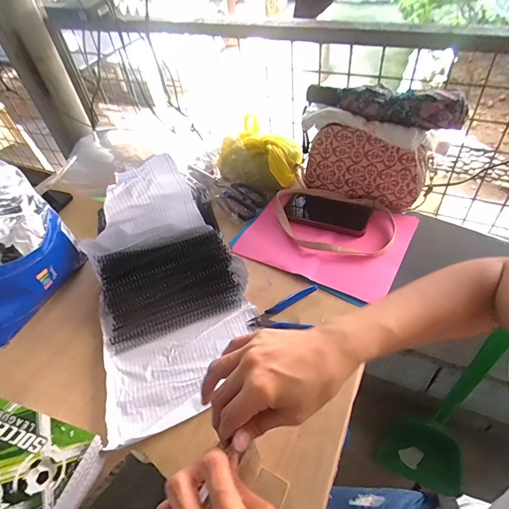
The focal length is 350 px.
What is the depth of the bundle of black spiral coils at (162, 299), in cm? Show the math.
Opposite edges: (104, 314), (240, 275)
Actual size across the line of sight ≈ 24.1 cm
Size in the image = √((240 − 104)² + (314 − 275)²) = 141 px
Depth = focal length × actual size ÷ size in the image = 350 × 24.1 ÷ 141 = 59.8 cm
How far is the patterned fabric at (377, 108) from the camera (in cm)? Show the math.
Opposite edges: (307, 102), (468, 112)
Actual size across the line of sight ≈ 27.8 cm
Size in the image = √((468 − 307)² + (112 − 102)²) = 161 px
Depth = focal length × actual size ÷ size in the image = 350 × 27.8 ÷ 161 = 60.4 cm
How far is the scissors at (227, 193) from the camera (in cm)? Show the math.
Opposite edges: (188, 167), (266, 204)
Actual size across the line of sight ≈ 18.5 cm
Size in the image = √((266 − 188)² + (204 − 167)²) = 86 px
Depth = focal length × actual size ÷ size in the image = 350 × 18.5 ÷ 86 = 75.3 cm
